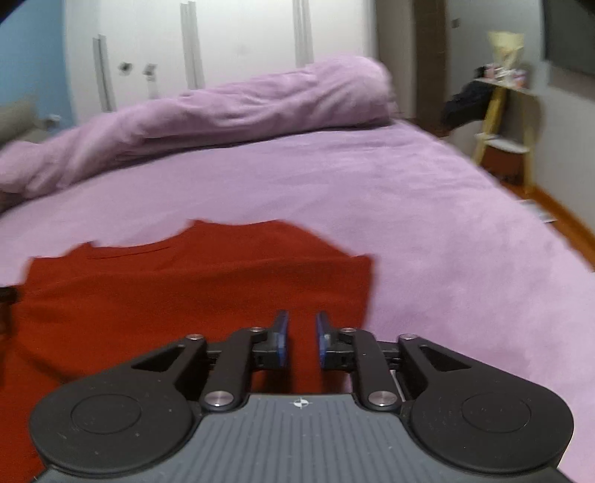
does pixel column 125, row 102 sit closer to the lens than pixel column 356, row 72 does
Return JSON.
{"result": false}
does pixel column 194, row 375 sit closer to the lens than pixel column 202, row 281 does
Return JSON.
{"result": true}
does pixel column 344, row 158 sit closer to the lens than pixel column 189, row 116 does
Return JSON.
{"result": true}
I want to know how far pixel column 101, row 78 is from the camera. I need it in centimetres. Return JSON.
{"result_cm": 149}
